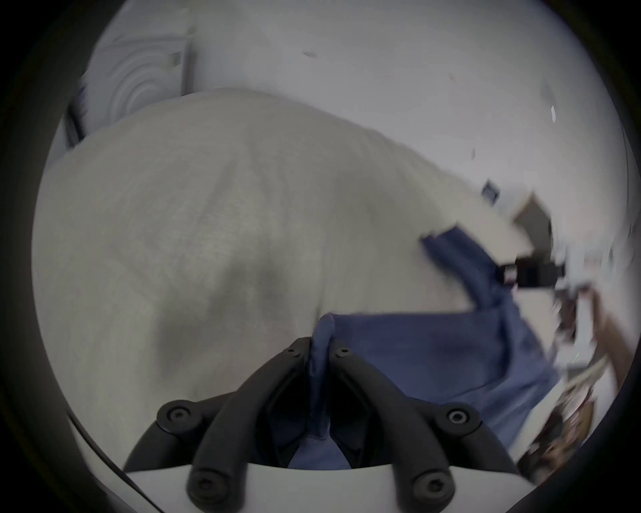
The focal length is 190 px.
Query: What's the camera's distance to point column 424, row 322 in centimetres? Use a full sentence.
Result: Looking through the camera, point column 424, row 322 is about 15.4 cm away.
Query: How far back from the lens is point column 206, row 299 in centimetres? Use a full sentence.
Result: The distance from the camera to point column 206, row 299 is 10.9 cm.
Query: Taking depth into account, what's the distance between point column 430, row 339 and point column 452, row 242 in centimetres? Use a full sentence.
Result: As the crow flies, point column 430, row 339 to point column 452, row 242 is 16.1 cm.
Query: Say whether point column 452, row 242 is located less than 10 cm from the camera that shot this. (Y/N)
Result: N
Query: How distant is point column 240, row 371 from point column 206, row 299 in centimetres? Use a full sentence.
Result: The direct distance between point column 206, row 299 and point column 240, row 371 works out to 5.2 cm.
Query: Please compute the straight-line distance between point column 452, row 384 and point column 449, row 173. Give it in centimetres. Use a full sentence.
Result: The direct distance between point column 452, row 384 and point column 449, row 173 works out to 95.2 cm.
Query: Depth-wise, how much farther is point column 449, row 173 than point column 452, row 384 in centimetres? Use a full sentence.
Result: Behind point column 452, row 384, at a greater camera distance, sits point column 449, row 173, by 60.8 cm.
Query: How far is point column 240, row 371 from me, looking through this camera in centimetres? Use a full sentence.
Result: Measured from the camera, point column 240, row 371 is 9.2 cm away.
